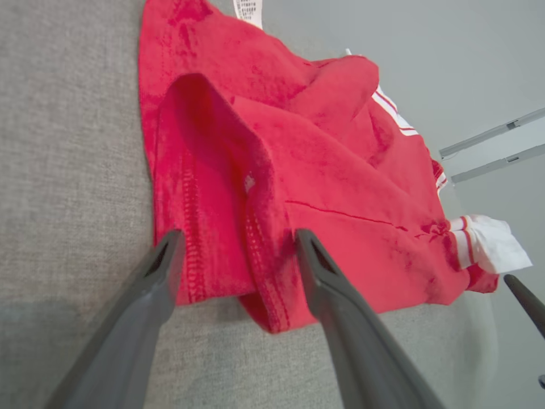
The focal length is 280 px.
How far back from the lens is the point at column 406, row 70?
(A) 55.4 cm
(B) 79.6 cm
B
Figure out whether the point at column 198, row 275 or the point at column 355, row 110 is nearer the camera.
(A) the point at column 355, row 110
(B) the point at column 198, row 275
B
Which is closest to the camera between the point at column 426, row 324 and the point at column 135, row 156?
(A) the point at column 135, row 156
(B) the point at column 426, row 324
A
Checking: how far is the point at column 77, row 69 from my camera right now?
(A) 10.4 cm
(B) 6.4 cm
A
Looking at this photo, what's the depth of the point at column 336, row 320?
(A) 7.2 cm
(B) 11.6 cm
A
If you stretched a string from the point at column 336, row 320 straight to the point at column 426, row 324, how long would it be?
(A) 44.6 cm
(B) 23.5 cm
B
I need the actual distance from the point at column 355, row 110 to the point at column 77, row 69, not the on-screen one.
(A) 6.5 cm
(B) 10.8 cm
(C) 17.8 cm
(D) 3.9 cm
C
